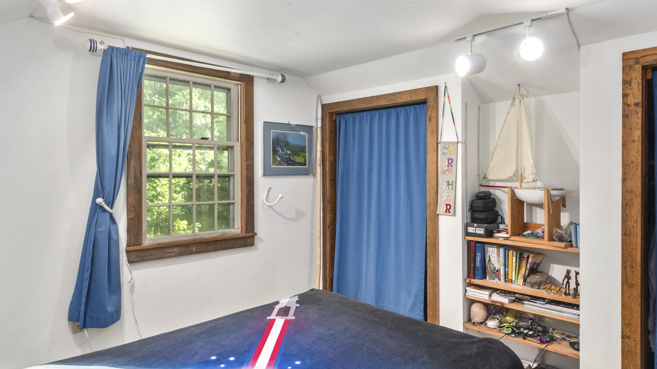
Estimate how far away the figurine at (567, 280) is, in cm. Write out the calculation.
Opposite edges: (567, 269), (567, 295)
Actual size: about 14.7 cm
Size in the image = 295 - 269 = 26 px
Focal length: about 400 px
Depth = focal length * actual size / size in the image = 400 * 14.7 / 26 = 226.2 cm
